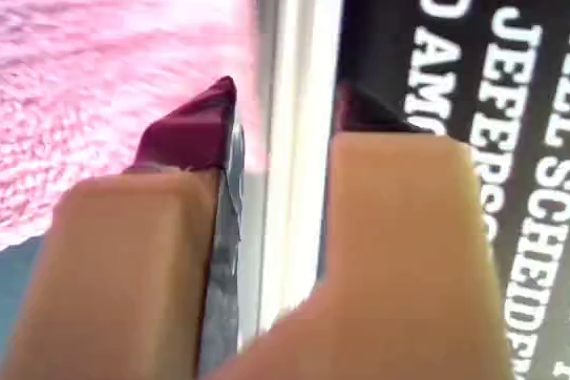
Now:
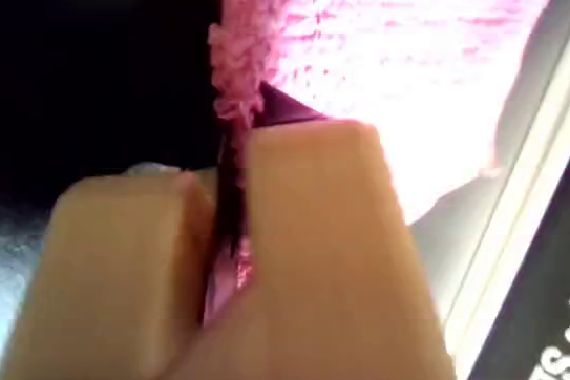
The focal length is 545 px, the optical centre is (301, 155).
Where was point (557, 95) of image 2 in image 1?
[292, 25]
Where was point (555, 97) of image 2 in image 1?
[291, 28]
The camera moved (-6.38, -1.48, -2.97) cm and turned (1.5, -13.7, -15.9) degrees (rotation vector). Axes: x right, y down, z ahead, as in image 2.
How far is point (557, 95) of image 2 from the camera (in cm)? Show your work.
Same point in image 1: (292, 25)
Lens distortion: small
Without the rotation = (292, 25) rotated by (-1.5, 13.7, 15.9) degrees = (458, 57)
Shift in x = 458 - 557 = -99 px
Pixels from centre = 458 - 301 = 157 px
Depth = (focal length · move right - pixels from centre · move ahead) / shift = (545 · (-6.38) - 157 · (-2.97)) / (-99) = (-3477.1 - (-466.29)) / (-99) = -3010.81 / (-99) = 30.4 cm
